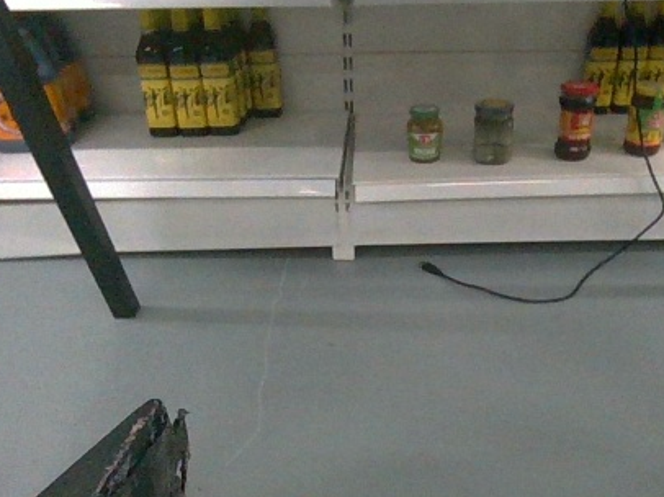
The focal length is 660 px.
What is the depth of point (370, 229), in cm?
121.0
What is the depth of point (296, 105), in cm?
149.4
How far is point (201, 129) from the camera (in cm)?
133.2
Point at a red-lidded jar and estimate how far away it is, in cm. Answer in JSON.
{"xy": [578, 97], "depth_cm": 116.1}
